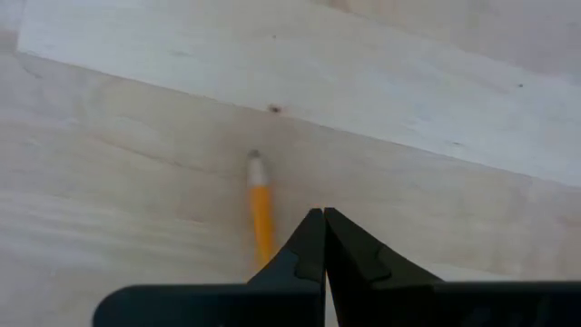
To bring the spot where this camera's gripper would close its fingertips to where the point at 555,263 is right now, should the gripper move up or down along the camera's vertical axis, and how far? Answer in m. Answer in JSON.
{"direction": "down", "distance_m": 0.028}

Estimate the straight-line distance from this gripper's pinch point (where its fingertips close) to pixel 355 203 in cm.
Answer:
2.2

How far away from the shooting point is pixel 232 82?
0.11 metres

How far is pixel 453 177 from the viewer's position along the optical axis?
5.11 inches

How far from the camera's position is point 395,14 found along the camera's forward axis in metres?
0.12

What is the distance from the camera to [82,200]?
109mm

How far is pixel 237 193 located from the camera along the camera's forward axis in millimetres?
117

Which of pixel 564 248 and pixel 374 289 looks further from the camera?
pixel 564 248

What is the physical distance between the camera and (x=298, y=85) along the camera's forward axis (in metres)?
0.12

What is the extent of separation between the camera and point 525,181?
0.443ft

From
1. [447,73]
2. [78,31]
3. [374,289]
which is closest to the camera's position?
[374,289]

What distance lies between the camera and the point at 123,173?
0.11 m

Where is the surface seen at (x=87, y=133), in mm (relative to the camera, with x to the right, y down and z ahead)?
(-76, -12, 108)

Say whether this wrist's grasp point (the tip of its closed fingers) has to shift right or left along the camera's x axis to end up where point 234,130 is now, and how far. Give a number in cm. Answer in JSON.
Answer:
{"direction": "left", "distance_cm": 3.3}

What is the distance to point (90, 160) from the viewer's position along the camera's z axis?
10.9cm

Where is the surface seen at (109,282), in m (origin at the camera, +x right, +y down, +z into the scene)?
(-0.071, 0.045, 0.112)

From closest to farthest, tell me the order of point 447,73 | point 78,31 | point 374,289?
point 374,289, point 78,31, point 447,73

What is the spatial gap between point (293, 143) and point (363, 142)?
0.097 ft

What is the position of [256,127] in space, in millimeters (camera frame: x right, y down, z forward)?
(-14, -15, 116)

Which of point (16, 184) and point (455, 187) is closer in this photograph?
point (16, 184)

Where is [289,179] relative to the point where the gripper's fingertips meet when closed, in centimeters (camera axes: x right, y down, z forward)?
(-1.2, -1.4, 1.0)

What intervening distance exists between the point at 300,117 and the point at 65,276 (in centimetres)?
10.8

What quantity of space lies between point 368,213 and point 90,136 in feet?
0.37

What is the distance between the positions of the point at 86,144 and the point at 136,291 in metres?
0.10

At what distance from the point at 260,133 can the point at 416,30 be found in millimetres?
79

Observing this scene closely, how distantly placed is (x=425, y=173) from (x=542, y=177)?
6.0 cm

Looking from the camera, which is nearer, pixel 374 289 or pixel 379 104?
pixel 374 289
